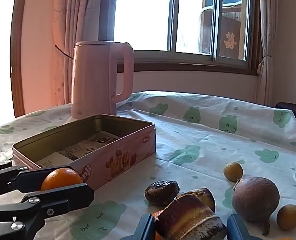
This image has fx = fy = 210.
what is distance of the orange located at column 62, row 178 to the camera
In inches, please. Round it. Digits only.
6
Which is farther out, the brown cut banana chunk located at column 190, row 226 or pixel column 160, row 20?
pixel column 160, row 20
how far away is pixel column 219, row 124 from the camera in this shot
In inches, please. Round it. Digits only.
18
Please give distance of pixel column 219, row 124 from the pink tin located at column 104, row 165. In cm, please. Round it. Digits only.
30
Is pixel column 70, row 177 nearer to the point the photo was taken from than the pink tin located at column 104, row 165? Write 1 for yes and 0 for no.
1
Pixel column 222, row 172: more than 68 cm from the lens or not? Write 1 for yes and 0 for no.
0
